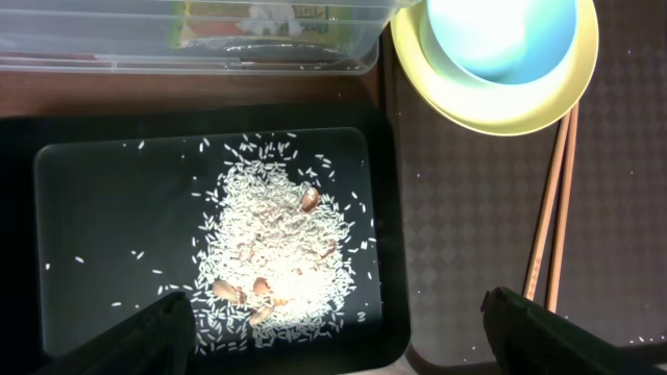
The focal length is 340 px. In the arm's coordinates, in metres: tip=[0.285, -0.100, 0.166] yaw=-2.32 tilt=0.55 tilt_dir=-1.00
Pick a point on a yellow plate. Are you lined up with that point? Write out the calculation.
Yellow plate: at (498, 109)
Spot straight below the gripper: (299, 248)
Error right in the image: about 0.168 m
Error up in the image: about 0.118 m
Image right, in the arm's axes = (cos(yaw), sin(yaw)) = (cos(-2.32), sin(-2.32)) = (-0.681, -0.732)
Image up, in the arm's axes = (-sin(yaw), cos(yaw)) = (0.732, -0.681)
Move = error right * image right + error up * image up = 0.168 * (-0.681, -0.732) + 0.118 * (0.732, -0.681) = (-0.028, -0.203) m
New position = tip + move = (0.285, -0.100) + (-0.028, -0.203) = (0.257, -0.303) m
Distance to move = sqrt((-0.028)^2 + (-0.203)^2) = 0.205 m
Lined up (within 0.02 m)? 0.205 >= 0.02, so no
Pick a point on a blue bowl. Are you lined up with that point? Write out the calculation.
Blue bowl: at (505, 38)
Spot straight below the gripper: (299, 248)
Error right in the image: about 0.177 m
Error up in the image: about 0.184 m
Image right, in the arm's axes = (cos(yaw), sin(yaw)) = (cos(-2.32), sin(-2.32)) = (-0.681, -0.732)
Image up, in the arm's axes = (-sin(yaw), cos(yaw)) = (0.732, -0.681)
Move = error right * image right + error up * image up = 0.177 * (-0.681, -0.732) + 0.184 * (0.732, -0.681) = (0.014, -0.255) m
New position = tip + move = (0.285, -0.100) + (0.014, -0.255) = (0.299, -0.355) m
Distance to move = sqrt(0.014^2 + (-0.255)^2) = 0.255 m
Lined up (within 0.02 m)? 0.255 >= 0.02, so no
